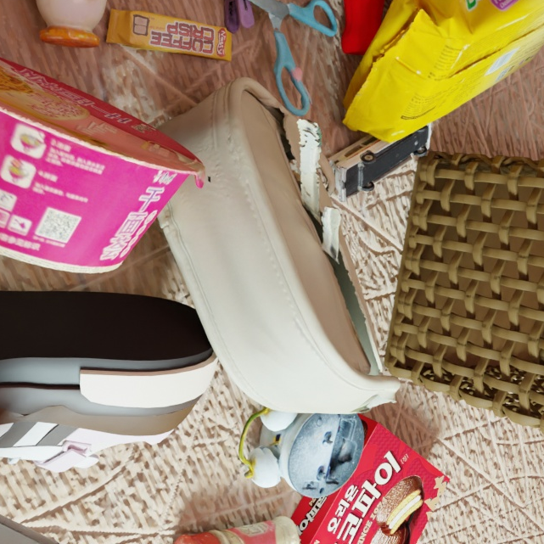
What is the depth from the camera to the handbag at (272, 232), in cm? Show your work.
Opposite edges: (230, 82), (338, 412)
True span across the line of sight ≈ 24.6 cm
Span in the image = √((338 − 230)² + (412 − 82)²) = 347 px
Focal length ≈ 780 px
Distance = focal length × true span / span in the image = 780 × 24.6 / 347 = 55.3 cm
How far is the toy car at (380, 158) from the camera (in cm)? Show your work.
Opposite edges: (329, 191), (431, 131)
True span across the line of sight ≈ 10.5 cm
Span in the image = √((431 − 329)² + (191 − 131)²) = 118 px
Distance = focal length × true span / span in the image = 780 × 10.5 / 118 = 69.4 cm
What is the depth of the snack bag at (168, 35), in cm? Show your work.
Opposite edges: (108, 25), (231, 42)
True span across the line of sight ≈ 9.0 cm
Span in the image = √((231 − 108)² + (42 − 25)²) = 124 px
Distance = focal length × true span / span in the image = 780 × 9.0 / 124 = 56.6 cm
